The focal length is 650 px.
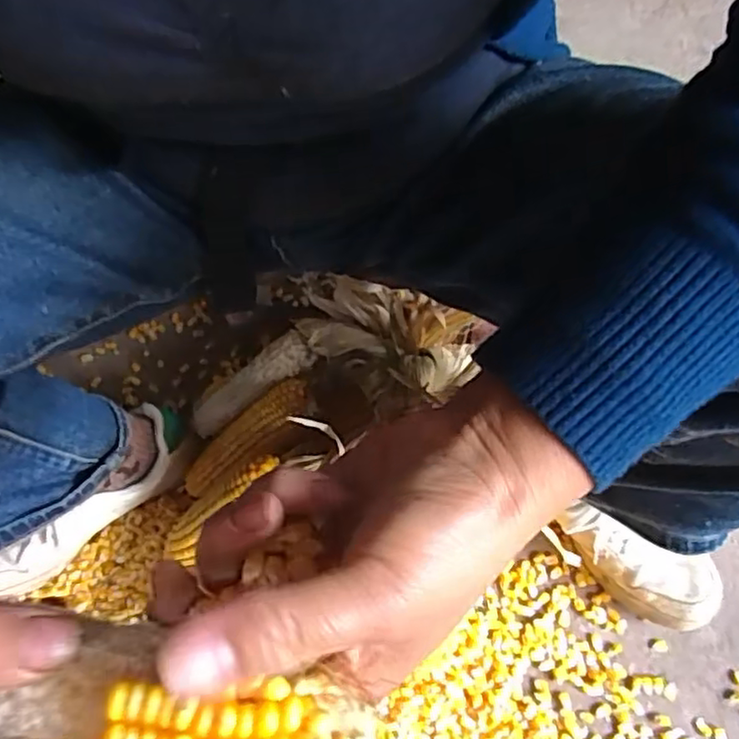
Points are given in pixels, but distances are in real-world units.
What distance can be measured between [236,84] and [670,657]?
59.8 cm

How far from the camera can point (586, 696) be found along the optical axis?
0.56 m

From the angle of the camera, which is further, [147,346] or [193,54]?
[147,346]

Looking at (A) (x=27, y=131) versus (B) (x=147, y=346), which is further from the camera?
(B) (x=147, y=346)

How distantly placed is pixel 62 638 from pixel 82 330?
0.872ft

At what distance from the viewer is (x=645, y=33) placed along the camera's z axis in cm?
95.2

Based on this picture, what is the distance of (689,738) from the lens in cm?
55.1

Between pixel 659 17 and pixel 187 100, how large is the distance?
94.7 centimetres

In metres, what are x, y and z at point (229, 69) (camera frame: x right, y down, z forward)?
(-0.047, -0.102, 0.221)

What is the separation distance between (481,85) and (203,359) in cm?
46.1

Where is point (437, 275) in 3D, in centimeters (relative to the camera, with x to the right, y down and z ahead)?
(4.3, -6.0, 41.3)

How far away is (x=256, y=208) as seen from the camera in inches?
14.73

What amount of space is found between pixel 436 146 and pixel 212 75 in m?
0.19

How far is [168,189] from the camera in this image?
0.40 metres

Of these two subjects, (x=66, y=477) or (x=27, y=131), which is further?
(x=66, y=477)

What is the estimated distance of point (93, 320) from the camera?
0.41m

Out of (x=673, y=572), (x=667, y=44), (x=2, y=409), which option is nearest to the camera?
(x=2, y=409)

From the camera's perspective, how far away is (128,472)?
0.57m

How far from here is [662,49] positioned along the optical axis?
3.080 ft

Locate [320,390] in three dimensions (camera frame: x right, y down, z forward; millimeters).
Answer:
(-43, 19, 579)

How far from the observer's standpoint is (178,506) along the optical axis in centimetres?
62.9

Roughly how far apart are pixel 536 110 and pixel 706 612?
444 millimetres

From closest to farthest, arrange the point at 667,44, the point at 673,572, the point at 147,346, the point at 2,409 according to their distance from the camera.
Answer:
the point at 2,409, the point at 673,572, the point at 147,346, the point at 667,44
